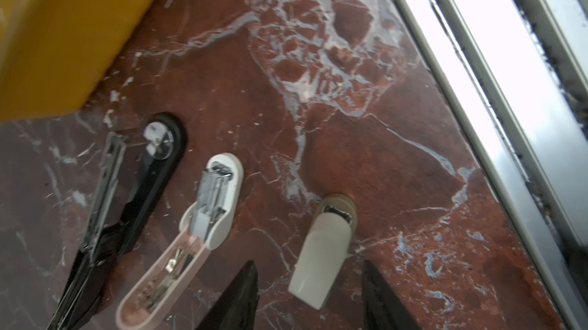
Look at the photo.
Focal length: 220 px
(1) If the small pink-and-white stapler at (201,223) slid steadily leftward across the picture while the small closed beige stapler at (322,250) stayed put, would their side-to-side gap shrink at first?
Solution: No.
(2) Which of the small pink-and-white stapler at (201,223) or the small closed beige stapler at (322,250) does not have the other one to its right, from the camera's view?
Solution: The small closed beige stapler.
